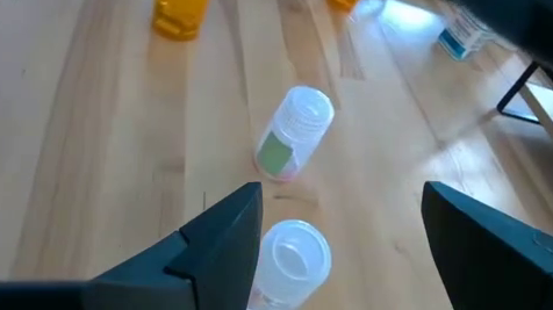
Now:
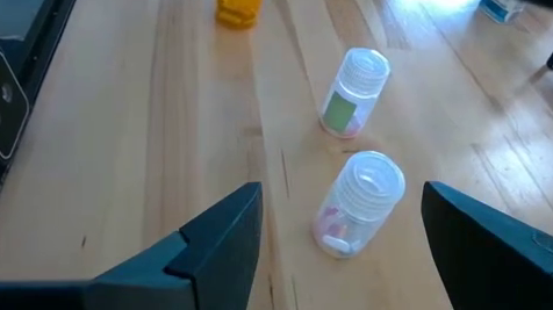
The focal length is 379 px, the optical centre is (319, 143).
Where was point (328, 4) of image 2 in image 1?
[283, 20]
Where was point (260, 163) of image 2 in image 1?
[177, 207]
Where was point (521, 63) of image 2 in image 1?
[471, 103]
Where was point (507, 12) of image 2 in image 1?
[464, 49]
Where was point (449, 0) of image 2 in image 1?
[410, 30]
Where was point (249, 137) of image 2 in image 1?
[167, 176]
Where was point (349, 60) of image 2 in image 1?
[289, 102]
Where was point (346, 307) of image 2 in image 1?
out of view
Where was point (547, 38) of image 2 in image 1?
[499, 81]
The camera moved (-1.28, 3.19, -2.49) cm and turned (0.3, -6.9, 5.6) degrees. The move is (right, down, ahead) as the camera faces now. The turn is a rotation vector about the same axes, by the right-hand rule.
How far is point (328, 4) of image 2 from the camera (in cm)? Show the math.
Same point in image 1: (283, 20)
Lens distortion: small
With the camera's turn undone = (283, 20) rotated by (-0.3, 6.9, -5.6) degrees = (317, 25)
Shift in y = 25 − 4 = 21 px
Pixels from centre = 25 − 143 = -118 px
Depth = (focal length × move down − pixels from centre × move ahead) ÷ shift = (379 × 3.19 − (-118) × (-2.49)) ÷ 21 = (1209.01 − 293.82) ÷ 21 = 915.19 ÷ 21 = 43.6 cm
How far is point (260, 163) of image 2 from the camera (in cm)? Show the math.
Same point in image 1: (177, 207)
Lens distortion: small
With the camera's turn undone = (177, 207) rotated by (-0.3, 6.9, -5.6) degrees = (234, 218)
Shift in y = 218 − 163 = 55 px
Pixels from centre = 218 − 143 = 75 px
Depth = (focal length × move down − pixels from centre × move ahead) ÷ shift = (379 × 3.19 − 75 × (-2.49)) ÷ 55 = (1209.01 − (-186.75)) ÷ 55 = 1395.76 ÷ 55 = 25.4 cm
